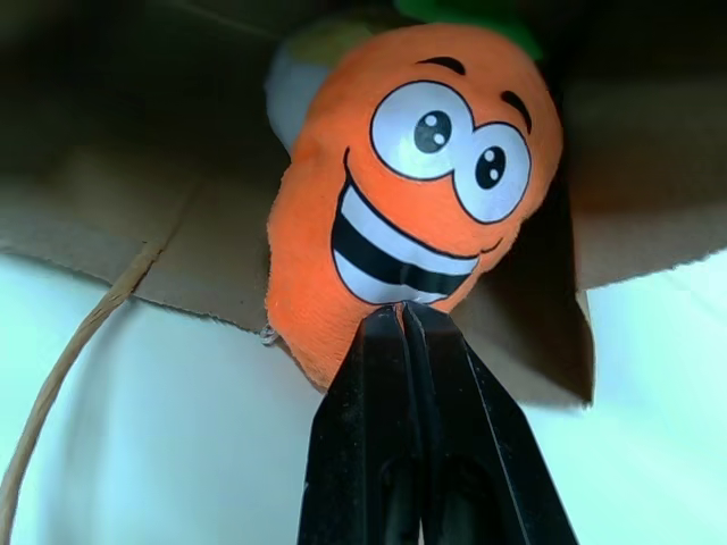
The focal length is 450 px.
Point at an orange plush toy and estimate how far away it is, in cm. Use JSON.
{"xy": [425, 156], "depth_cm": 10.0}
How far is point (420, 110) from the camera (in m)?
0.100
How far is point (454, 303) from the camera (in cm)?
11.5
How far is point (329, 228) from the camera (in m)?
0.105
